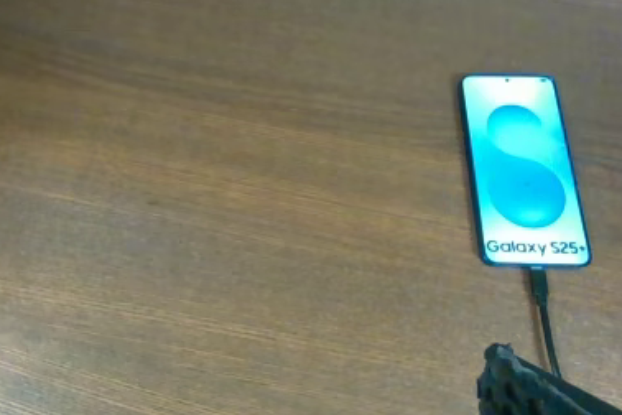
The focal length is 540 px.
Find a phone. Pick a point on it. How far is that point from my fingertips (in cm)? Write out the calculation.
Where the fingertips would meet: at (228, 384), depth ≈ 9.5 cm
Phone: at (522, 172), depth ≈ 40.1 cm
Ahead = object depth − fingertip depth = 40.1 − 9.5 = 30.6 cm
Right of the fingertips ≈ 21.9 cm
Down from the fingertips ≈ -5.1 cm
Straight-line distance = √(ahead² + right² + down²) = √(30.6² + 21.9² + (-5.1)²) = 38.0 cm
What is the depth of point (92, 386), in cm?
35.7
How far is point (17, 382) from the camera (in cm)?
35.9
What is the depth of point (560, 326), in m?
0.363
